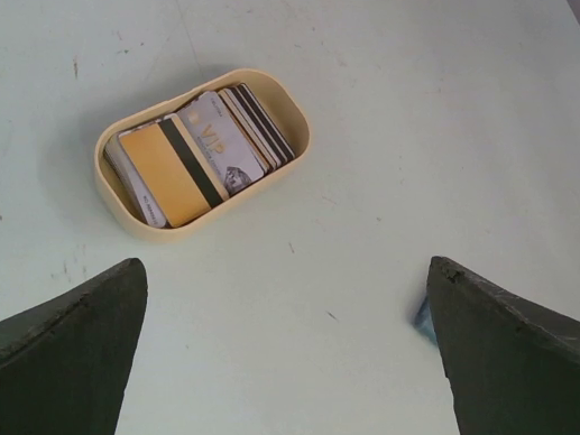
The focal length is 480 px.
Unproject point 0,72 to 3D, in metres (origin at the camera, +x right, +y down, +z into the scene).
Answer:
(-0.240, -0.120, 0.394)

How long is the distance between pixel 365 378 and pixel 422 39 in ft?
1.405

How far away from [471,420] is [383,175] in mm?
414

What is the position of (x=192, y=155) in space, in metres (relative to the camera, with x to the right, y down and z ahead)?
(-0.080, -0.051, 0.396)

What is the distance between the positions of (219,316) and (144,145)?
0.498 feet

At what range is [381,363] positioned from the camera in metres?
0.442

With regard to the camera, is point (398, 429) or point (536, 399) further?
point (398, 429)

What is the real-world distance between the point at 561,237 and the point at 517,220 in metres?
0.071

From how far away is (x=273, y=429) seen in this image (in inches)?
15.20

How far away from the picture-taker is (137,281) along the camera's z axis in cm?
14.0

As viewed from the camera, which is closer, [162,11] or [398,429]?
[398,429]

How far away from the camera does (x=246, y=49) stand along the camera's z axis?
0.500 m

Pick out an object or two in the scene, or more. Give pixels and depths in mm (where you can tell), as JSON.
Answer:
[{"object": "tan oval tray", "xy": [121, 212], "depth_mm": 358}, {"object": "card holder", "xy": [423, 318]}]

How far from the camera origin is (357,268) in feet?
1.523

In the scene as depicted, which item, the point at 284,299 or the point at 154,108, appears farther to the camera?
the point at 284,299

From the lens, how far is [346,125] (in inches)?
20.43

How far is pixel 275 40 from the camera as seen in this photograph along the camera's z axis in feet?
1.706

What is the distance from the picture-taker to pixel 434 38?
626mm
